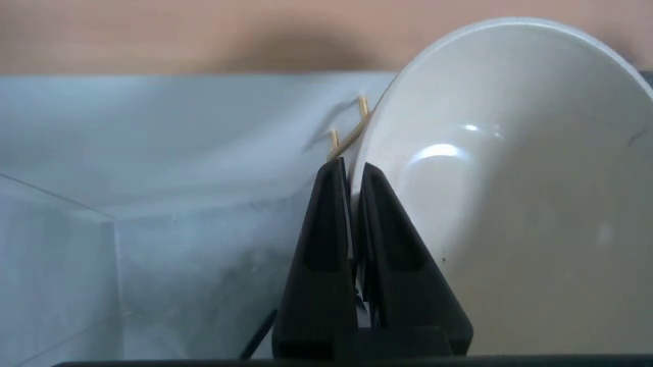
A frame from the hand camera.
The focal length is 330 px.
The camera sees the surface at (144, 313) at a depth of 80.5 centimetres.
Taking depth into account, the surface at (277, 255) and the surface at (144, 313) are 34.8 centimetres apart.
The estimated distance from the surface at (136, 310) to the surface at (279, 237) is 38.6 centimetres.
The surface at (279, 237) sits 91.2 centimetres from the camera.
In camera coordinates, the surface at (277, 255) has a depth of 90.8 centimetres.
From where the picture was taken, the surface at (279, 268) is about 90.6 centimetres away.
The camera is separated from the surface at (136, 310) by 80.1 centimetres.
